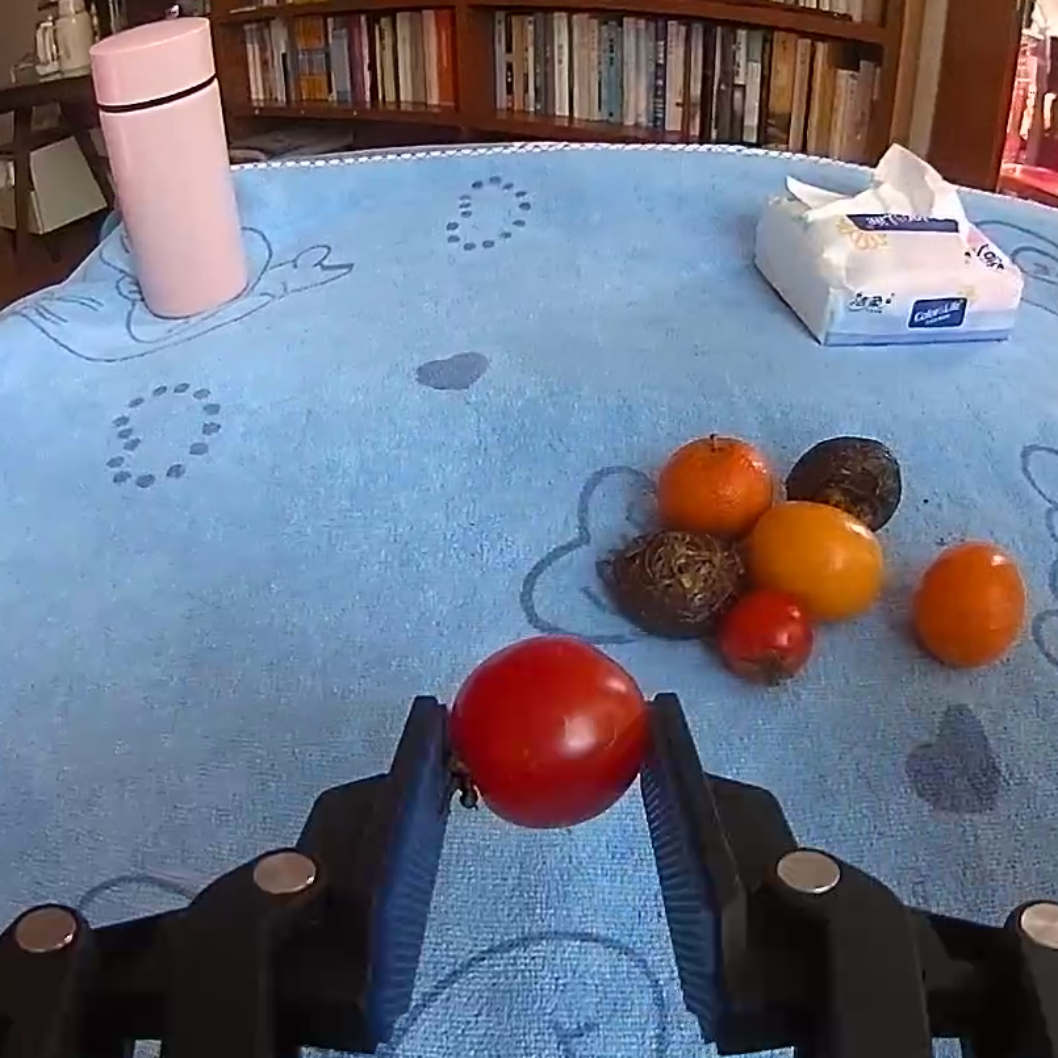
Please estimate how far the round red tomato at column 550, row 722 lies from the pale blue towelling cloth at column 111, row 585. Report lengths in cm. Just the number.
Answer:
20
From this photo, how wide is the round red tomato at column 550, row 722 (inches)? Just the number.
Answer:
1
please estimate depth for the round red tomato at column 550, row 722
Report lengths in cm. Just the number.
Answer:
11
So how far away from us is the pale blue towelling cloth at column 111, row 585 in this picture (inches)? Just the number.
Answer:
10
